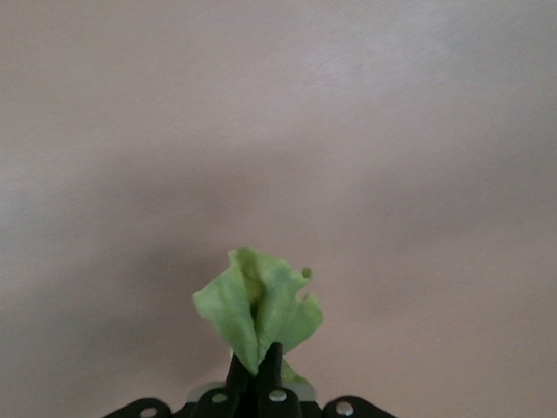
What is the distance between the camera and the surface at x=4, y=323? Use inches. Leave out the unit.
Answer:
10.3
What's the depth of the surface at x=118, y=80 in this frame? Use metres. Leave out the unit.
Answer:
0.239
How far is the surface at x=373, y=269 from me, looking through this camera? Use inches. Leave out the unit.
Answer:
10.6
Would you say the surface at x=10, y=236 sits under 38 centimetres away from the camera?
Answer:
yes
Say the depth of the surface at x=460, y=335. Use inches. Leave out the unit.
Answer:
11.1
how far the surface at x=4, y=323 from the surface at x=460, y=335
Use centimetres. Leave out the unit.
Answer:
31.1
